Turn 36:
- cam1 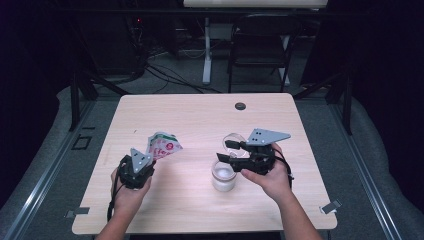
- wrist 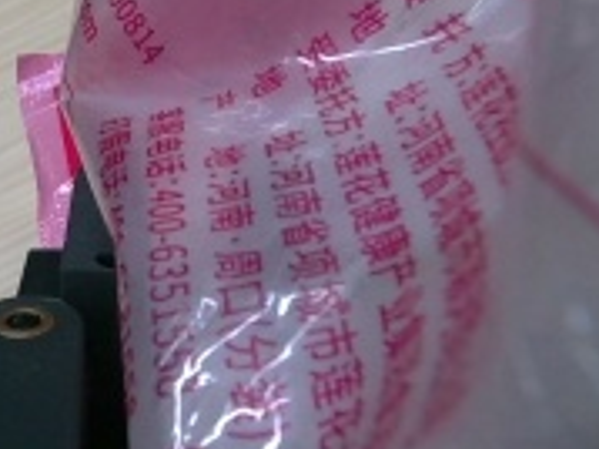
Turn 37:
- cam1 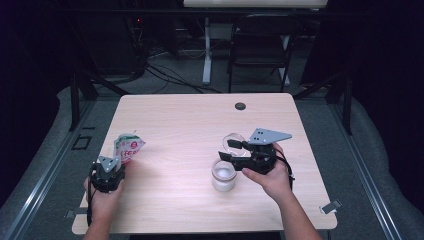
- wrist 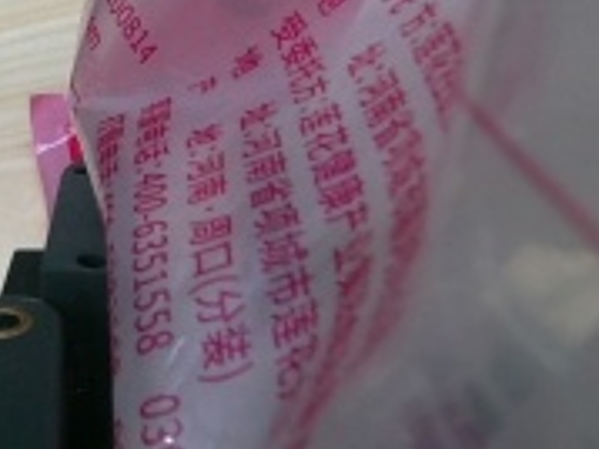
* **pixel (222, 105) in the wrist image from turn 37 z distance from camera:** 9.8 centimeters.
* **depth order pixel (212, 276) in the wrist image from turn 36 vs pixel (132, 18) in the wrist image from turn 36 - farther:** Pixel (132, 18) in the wrist image from turn 36.
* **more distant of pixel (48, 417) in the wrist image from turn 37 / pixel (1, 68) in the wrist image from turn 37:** Pixel (1, 68) in the wrist image from turn 37.
